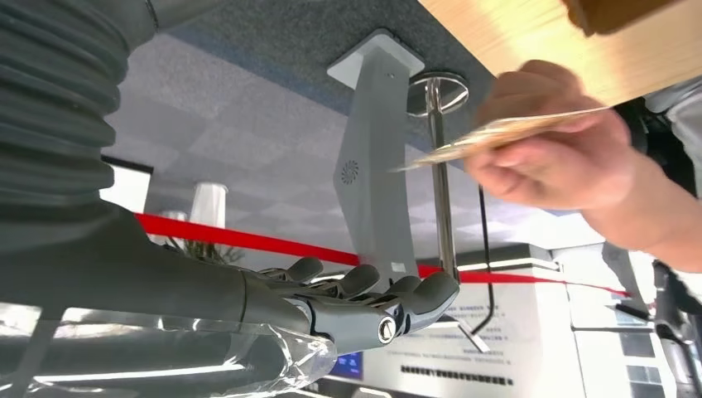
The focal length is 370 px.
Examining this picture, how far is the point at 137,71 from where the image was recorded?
1.993 metres
